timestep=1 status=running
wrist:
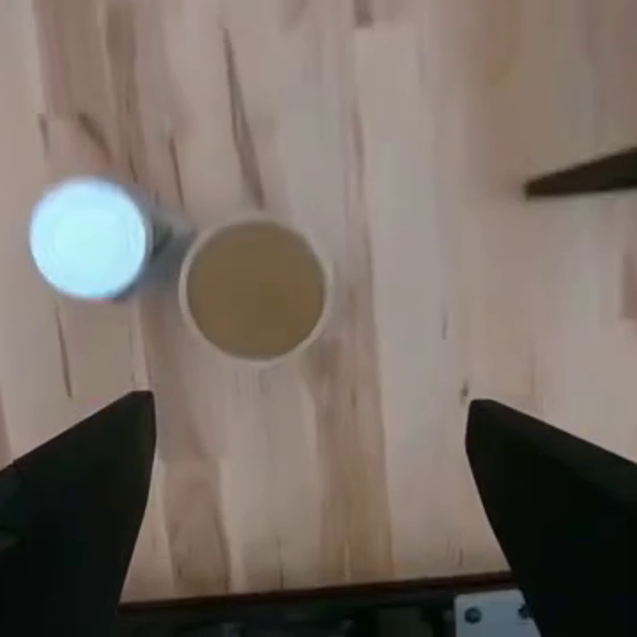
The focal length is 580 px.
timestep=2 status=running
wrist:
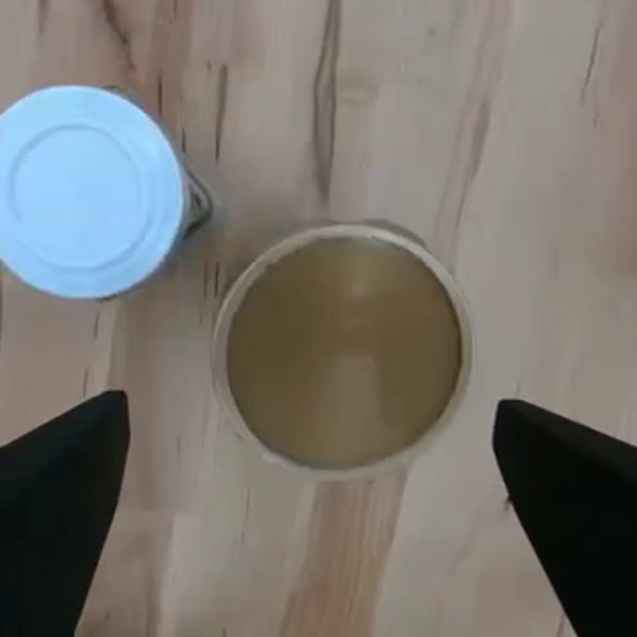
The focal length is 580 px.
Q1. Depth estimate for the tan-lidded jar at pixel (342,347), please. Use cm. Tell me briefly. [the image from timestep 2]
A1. Close to 12.6 centimetres.

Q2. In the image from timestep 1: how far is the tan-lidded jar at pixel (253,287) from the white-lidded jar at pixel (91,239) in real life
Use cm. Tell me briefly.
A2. 6.5 centimetres

